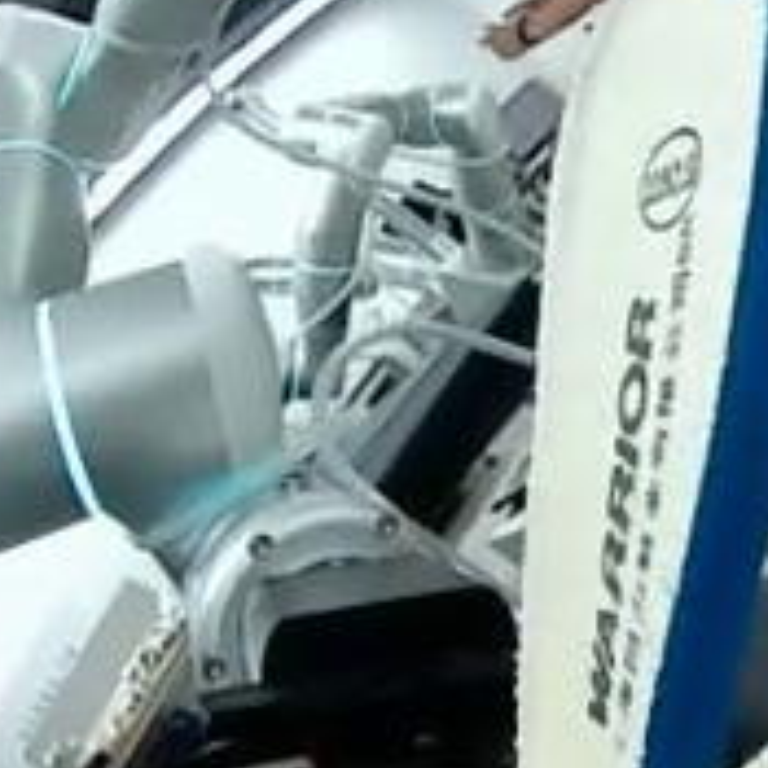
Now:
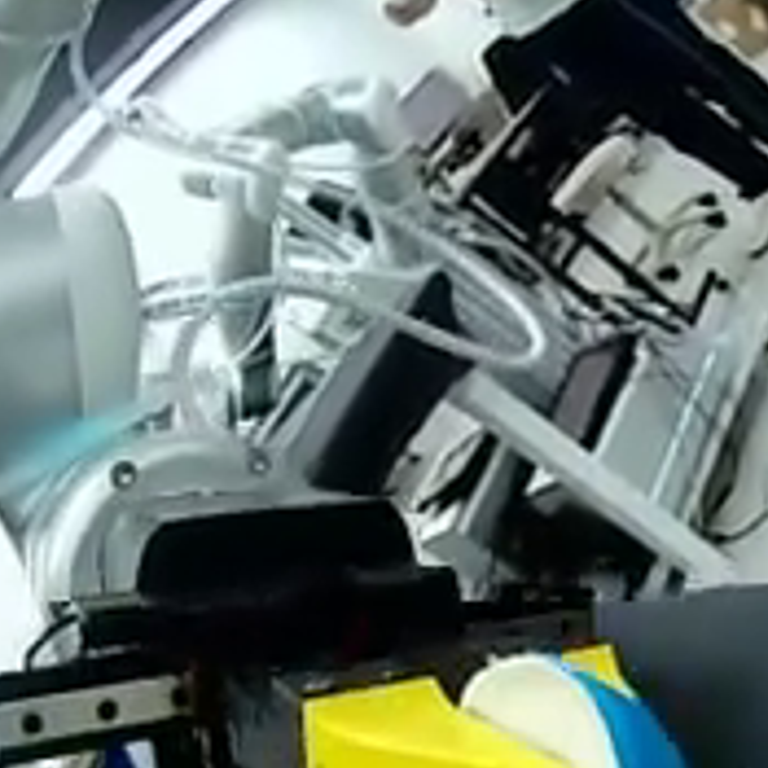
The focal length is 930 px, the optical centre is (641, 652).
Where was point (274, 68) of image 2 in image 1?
[377, 66]
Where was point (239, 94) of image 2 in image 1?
[338, 87]
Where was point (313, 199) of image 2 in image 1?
[408, 201]
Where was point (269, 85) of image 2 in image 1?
[372, 82]
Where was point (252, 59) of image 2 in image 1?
[356, 56]
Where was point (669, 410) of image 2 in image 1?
hidden
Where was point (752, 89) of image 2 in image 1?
out of view
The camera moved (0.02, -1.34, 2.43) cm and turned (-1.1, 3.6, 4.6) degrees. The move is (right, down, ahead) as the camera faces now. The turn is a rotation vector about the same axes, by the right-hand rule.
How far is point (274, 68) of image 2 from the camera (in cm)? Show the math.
In image 1: (377, 66)
Lens distortion: too large to triangulate
Estimated depth ≈ 418.7 cm
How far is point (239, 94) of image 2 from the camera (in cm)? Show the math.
In image 1: (338, 87)
Lens distortion: too large to triangulate
Estimated depth ≈ 411.3 cm
